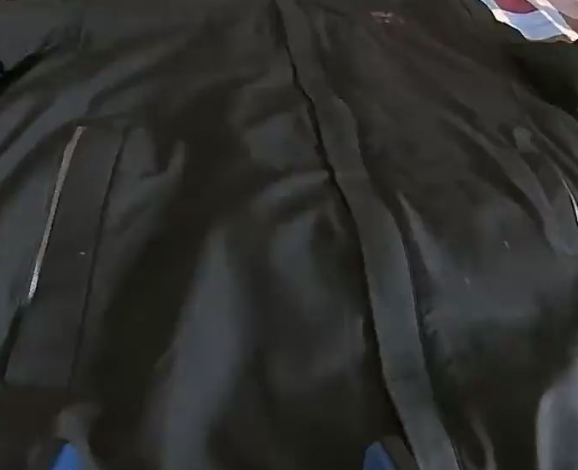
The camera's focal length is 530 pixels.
large black padded coat (x, y): (227, 200)
range the point at (573, 147) to the point at (132, 30): 39 cm.
